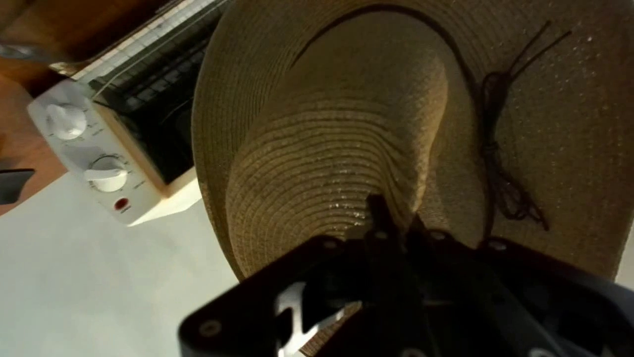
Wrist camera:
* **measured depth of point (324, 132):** 16.3 cm
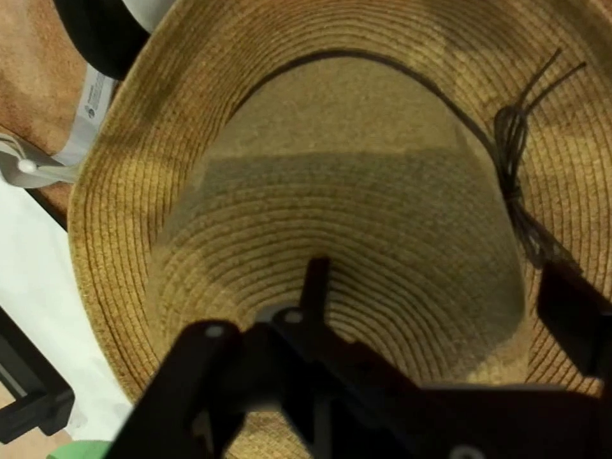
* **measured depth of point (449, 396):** 9.0 cm
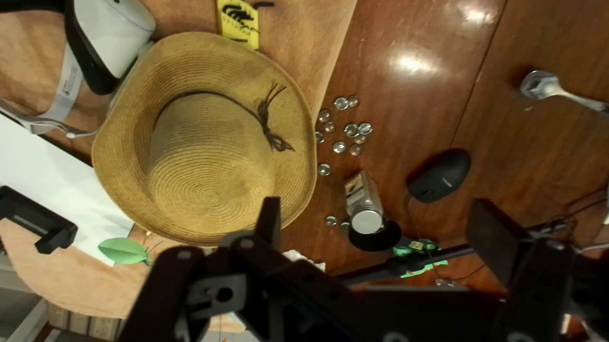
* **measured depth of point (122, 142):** 48.5 cm
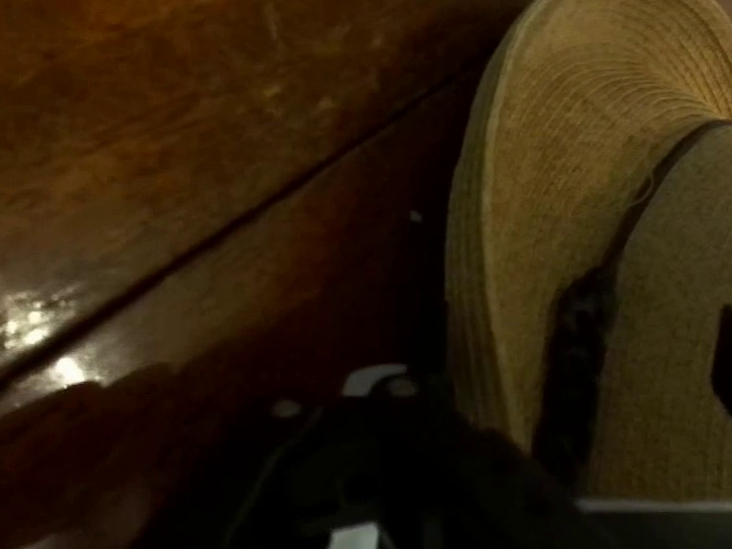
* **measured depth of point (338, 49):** 19.1 cm
